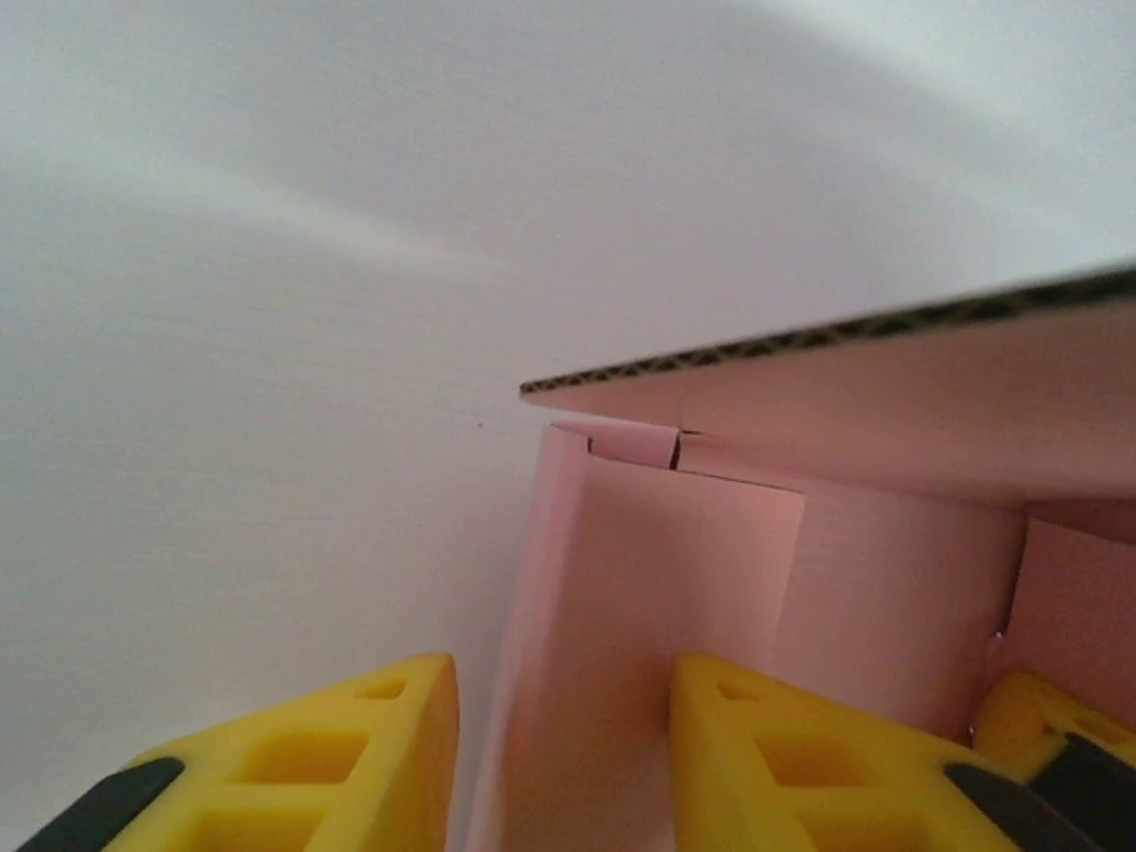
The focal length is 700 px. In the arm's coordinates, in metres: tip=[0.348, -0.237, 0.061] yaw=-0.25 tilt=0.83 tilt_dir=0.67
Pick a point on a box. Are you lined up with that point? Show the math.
Box: at (874, 510)
Spot straight below the gripper: (575, 684)
Offset right in the picture ≈ 0.110 m
Offset up in the picture ≈ 0.027 m
Picture right, in the arm's axes = (cos(yaw), sin(yaw)) = (cos(-0.25), sin(-0.25)) = (0.969, -0.247)
Picture up, in the arm's axes = (-sin(yaw), cos(yaw)) = (0.247, 0.969)
Move = offset right · picture right + offset up · picture up = 0.110 · (0.969, -0.247) + 0.027 · (0.247, 0.969) = (0.113, -0.001) m
New position = tip + move = (0.348, -0.237) + (0.113, -0.001) = (0.461, -0.238) m
Length of the move = √(0.113² + (-0.001)²) = 0.113 m
Lined up (within 0.02 m)? 0.113 ≥ 0.02, so no
